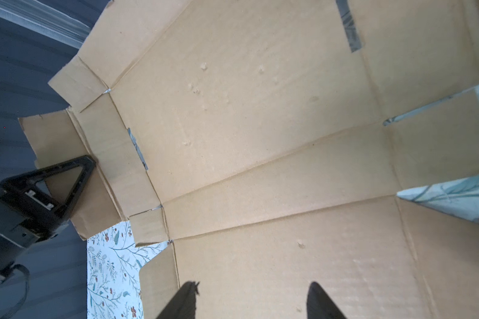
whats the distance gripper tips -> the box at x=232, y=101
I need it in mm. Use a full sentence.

The gap from the gripper tips to the box at x=232, y=101 is around 150 mm.

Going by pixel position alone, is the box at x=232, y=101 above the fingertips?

Yes.

